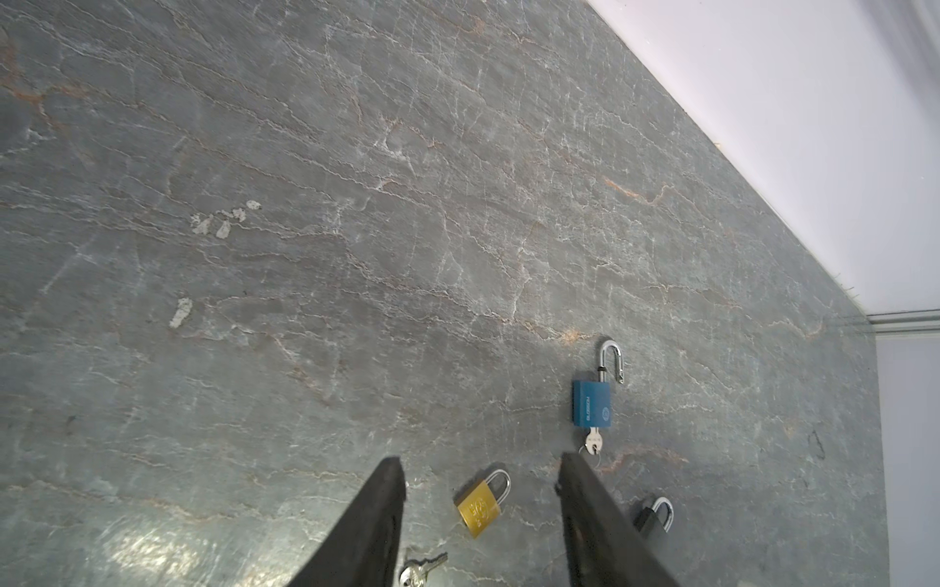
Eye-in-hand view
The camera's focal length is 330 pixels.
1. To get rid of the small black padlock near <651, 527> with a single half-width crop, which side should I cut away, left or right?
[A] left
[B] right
[B]
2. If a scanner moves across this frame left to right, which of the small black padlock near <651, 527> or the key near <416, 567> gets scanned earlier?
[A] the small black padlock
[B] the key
[B]
